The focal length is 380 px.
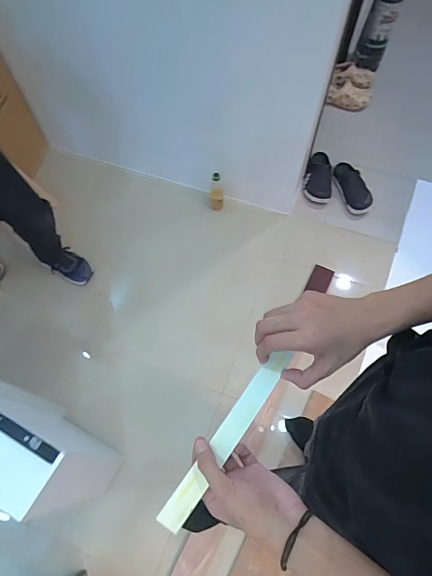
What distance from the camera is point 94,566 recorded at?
1129 mm

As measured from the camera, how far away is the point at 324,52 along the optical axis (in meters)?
1.213

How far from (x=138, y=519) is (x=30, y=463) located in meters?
0.749

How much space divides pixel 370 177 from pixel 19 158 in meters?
1.532

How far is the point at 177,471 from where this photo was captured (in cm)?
128.5

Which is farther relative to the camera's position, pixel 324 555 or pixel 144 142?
pixel 144 142

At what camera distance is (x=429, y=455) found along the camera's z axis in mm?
287

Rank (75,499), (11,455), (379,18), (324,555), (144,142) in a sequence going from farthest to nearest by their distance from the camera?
(379,18) → (144,142) → (75,499) → (11,455) → (324,555)

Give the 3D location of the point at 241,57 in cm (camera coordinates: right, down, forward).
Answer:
(7.9, -70.4, 119.6)

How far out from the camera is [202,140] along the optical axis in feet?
5.119

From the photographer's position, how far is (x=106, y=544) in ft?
3.813

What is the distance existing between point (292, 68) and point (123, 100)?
62.1 centimetres

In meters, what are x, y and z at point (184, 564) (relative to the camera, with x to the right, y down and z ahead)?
(-0.097, 0.857, 1.137)

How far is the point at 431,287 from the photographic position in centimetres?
40.1

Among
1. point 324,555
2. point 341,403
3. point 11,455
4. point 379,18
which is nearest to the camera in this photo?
point 324,555

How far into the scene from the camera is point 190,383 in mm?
1352

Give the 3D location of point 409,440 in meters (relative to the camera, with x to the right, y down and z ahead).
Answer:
(0.162, 0.128, 0.314)

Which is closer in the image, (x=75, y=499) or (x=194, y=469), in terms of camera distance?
(x=194, y=469)

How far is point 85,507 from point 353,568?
111.9 cm

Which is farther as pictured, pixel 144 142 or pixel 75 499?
pixel 144 142

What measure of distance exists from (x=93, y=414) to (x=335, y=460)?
102.6 cm

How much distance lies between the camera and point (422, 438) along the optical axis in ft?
0.990

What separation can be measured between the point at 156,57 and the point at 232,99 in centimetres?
28.9
